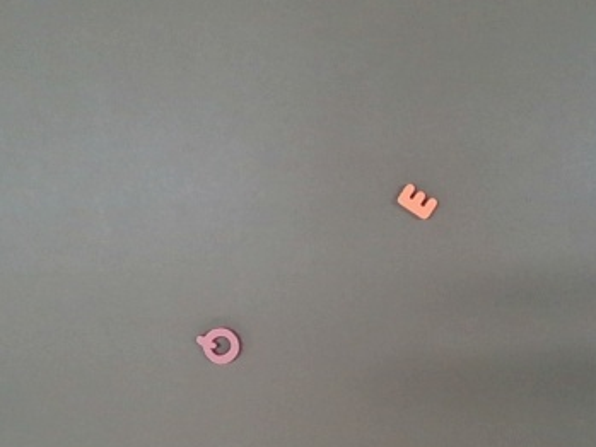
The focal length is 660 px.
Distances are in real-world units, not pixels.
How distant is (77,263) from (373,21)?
341 mm

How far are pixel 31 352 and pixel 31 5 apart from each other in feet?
1.022

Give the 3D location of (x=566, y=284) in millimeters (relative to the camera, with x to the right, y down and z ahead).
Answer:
(239, 54, 579)

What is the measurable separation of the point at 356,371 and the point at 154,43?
34.3 cm

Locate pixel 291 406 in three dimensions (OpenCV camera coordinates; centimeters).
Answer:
(-0.6, 16.7, 59.4)

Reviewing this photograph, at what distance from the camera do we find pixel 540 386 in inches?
22.84

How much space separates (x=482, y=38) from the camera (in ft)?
1.914

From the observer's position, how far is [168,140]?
600 mm

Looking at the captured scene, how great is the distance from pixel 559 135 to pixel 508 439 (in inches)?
10.86

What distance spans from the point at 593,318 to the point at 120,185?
0.440 metres

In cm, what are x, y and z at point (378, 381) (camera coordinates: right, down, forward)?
(7.3, 14.3, 58.9)

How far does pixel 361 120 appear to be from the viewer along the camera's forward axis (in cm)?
59.0

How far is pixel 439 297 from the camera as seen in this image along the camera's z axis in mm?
586

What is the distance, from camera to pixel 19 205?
0.608m

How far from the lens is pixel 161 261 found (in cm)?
60.0

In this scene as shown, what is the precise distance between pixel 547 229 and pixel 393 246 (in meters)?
0.137

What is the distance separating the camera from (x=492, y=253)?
583mm

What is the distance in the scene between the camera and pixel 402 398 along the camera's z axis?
58.8cm
